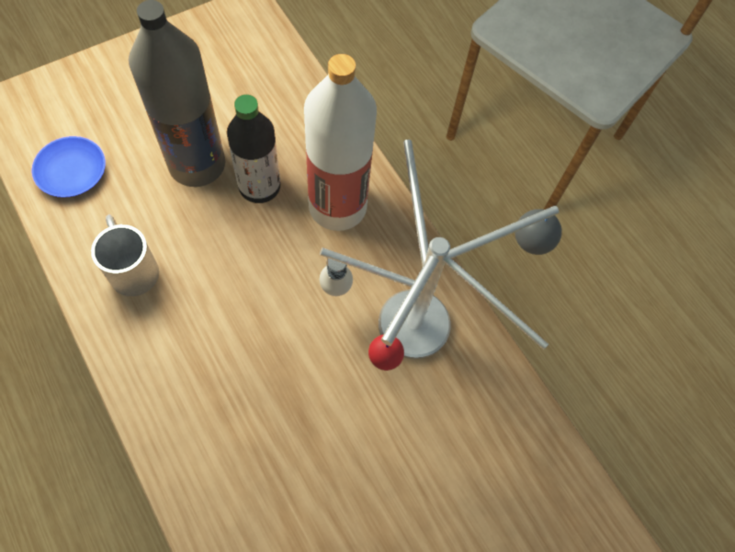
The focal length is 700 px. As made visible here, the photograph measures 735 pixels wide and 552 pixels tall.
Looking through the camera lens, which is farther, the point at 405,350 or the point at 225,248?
the point at 225,248

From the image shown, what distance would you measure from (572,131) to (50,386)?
1700mm

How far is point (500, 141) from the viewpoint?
86.44 inches

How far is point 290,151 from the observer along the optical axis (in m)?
1.096

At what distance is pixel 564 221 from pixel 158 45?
152.3cm

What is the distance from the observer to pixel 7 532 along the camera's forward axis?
166.3 cm

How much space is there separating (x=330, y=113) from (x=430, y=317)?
0.325 metres

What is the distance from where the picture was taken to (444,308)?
0.987 m

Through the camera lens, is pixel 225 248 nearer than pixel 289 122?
Yes

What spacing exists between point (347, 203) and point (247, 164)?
147 millimetres

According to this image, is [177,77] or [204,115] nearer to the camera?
[177,77]

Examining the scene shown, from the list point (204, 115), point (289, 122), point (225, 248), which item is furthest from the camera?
point (289, 122)

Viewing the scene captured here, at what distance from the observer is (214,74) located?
114.9 cm

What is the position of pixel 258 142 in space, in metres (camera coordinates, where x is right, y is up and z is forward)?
(-0.144, 0.176, 0.925)

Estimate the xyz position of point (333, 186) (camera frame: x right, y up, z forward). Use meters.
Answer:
(-0.044, 0.119, 0.929)

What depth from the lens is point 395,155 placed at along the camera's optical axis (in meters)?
2.154

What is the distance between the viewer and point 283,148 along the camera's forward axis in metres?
1.097

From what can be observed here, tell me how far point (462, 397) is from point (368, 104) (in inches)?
16.02

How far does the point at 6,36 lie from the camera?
226.0 cm

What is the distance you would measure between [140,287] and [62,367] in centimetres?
101.4

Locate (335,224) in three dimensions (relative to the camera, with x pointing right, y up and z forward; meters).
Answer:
(-0.046, 0.075, 1.027)

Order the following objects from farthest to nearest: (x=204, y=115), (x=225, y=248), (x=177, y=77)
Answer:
(x=225, y=248)
(x=204, y=115)
(x=177, y=77)

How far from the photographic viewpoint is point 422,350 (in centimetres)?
96.0
